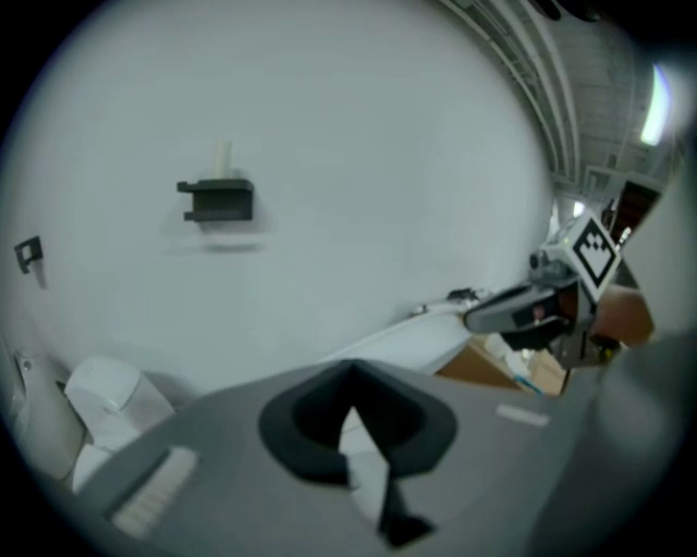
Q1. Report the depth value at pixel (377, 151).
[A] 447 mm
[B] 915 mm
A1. A

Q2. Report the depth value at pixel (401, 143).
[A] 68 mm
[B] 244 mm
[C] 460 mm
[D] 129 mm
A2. C

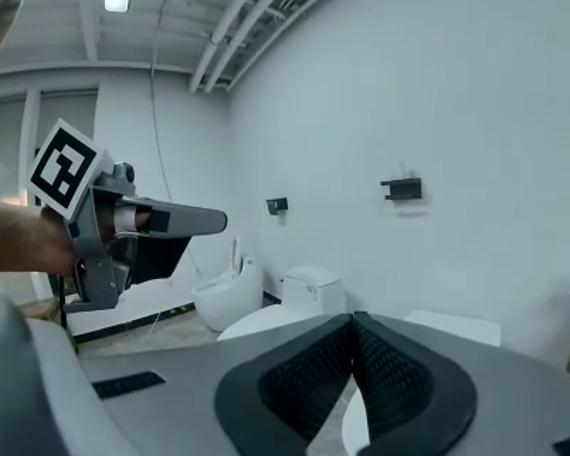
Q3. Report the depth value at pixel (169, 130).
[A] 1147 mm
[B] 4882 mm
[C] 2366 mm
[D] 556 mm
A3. C

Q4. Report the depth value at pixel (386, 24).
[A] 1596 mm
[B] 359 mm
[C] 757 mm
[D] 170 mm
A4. C

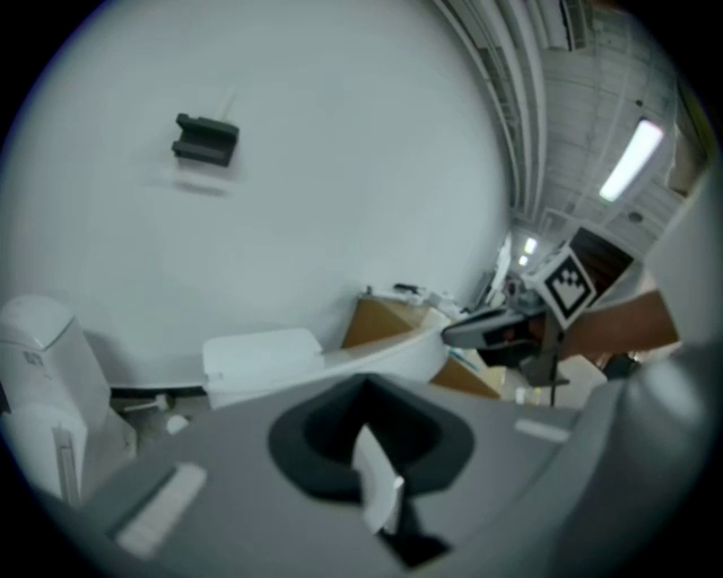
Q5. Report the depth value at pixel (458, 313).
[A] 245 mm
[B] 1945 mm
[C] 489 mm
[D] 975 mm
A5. B

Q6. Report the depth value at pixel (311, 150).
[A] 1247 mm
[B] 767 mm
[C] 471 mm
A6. C

